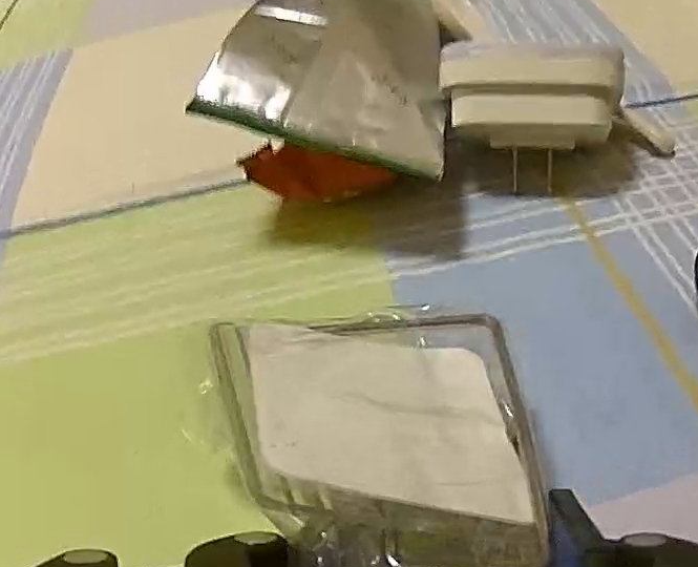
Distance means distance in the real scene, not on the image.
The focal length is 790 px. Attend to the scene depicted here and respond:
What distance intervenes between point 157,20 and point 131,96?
3.61 inches

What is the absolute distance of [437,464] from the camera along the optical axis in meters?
0.138

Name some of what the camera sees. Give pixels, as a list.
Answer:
- clear-wrapped flat packet [384, 425]

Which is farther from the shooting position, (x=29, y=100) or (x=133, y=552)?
(x=29, y=100)

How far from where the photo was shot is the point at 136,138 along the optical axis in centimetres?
34.2

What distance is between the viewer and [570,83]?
9.64 inches

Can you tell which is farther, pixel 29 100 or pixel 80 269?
pixel 29 100

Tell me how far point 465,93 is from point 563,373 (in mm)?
100

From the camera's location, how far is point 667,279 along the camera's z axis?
236mm

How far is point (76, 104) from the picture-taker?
14.78 inches

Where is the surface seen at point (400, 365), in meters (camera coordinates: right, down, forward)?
(0.010, 0.016, 0.156)

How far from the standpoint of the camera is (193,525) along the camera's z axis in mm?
195

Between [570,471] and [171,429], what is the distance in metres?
0.112

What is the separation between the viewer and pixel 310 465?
13.6 cm

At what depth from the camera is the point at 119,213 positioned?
30.2 cm

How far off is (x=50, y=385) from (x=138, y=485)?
5.5 cm

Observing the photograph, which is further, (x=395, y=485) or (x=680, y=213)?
(x=680, y=213)

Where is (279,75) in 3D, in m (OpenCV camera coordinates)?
(-0.023, -0.067, 0.246)
